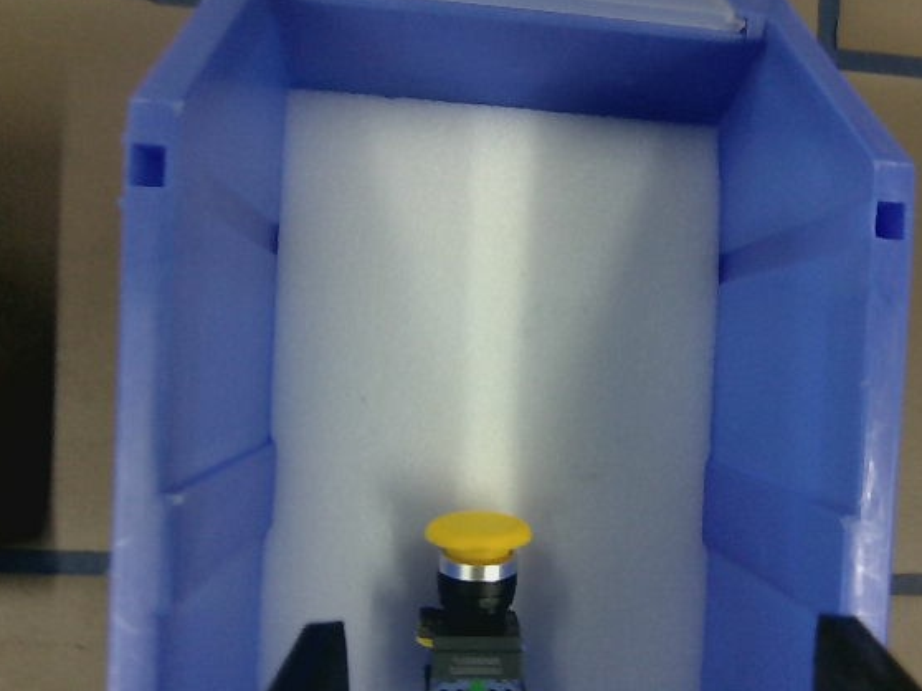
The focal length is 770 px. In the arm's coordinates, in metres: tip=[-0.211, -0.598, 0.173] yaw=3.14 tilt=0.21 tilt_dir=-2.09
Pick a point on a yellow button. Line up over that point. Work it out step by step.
Yellow button: pixel (475, 538)
Going straight down, the gripper lands at: (522, 542)
Offset right in the picture ≈ -0.017 m
Offset up in the picture ≈ 0.003 m
Picture right, in the arm's axes = (cos(yaw), sin(yaw)) = (cos(3.14), sin(3.14)) = (-1.000, 0.002)
Picture up, in the arm's axes = (-sin(yaw), cos(yaw)) = (-0.002, -1.000)
Move = offset right × picture right + offset up × picture up = -0.017 × (-1.000, 0.002) + 0.003 × (-0.002, -1.000) = (0.017, -0.003) m
Goal = tip + move = (-0.211, -0.598) + (0.017, -0.003) = (-0.194, -0.601) m
Distance to move = √(0.017² + (-0.003)²) = 0.017 m
Lined up before the move (within 0.02 m)? 0.017 < 0.02, so yes
